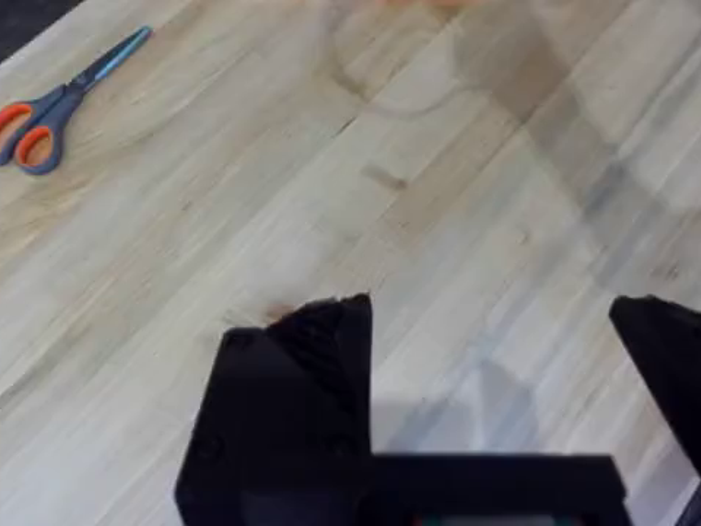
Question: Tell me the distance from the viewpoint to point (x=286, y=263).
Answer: It's 49.7 centimetres away.

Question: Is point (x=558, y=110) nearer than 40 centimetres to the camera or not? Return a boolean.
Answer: False

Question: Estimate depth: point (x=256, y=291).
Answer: The camera is 48.9 centimetres from point (x=256, y=291).

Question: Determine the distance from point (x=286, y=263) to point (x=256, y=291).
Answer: 3.8 centimetres or so.

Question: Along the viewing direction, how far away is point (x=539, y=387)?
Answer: I'd say 46.1 centimetres.

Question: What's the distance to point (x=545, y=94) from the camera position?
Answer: 55.4 centimetres from the camera.

